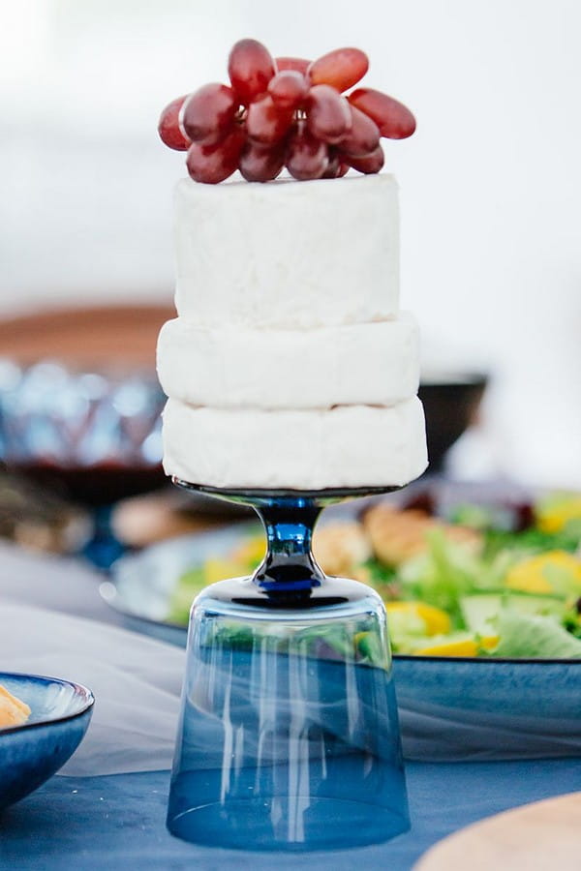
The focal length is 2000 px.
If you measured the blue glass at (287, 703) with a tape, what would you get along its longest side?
That's around 12.5 cm.
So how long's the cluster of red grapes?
It's 8.6 cm long.
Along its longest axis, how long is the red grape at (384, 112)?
My estimate is 2.5 cm.
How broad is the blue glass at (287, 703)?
About 7.5 cm.
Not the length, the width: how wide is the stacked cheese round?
8.9 cm wide.
